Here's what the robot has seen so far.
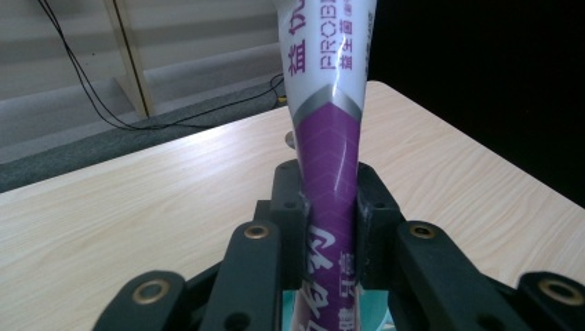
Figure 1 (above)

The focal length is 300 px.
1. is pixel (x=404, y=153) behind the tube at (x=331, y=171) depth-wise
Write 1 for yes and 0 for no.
1
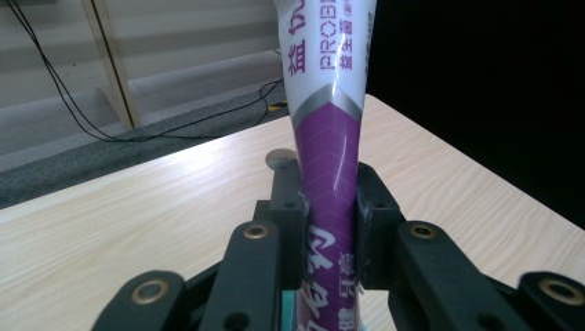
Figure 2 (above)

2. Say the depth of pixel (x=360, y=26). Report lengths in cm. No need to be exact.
9 cm.
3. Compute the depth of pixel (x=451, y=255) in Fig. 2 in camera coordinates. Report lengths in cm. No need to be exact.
6 cm.
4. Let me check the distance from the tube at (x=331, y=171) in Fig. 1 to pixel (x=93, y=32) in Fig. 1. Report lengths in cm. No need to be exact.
138 cm.
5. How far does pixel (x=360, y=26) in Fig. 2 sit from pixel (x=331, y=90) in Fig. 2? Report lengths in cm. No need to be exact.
2 cm.
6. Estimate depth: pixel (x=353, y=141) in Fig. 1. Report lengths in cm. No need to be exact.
9 cm.
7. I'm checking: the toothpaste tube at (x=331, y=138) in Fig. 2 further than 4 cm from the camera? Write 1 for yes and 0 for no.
1
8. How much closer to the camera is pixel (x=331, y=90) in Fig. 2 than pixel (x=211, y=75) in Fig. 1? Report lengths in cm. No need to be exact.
163 cm.
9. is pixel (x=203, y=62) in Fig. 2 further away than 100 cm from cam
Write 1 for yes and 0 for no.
1
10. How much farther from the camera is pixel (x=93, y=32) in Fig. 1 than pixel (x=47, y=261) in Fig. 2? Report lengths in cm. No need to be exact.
85 cm.
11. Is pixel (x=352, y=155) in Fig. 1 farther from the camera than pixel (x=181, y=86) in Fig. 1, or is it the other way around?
Pixel (x=181, y=86) in Fig. 1.
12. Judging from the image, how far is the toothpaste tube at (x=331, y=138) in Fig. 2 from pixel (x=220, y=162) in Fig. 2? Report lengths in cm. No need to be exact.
32 cm.
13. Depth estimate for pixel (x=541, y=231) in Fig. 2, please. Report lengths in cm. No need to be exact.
36 cm.
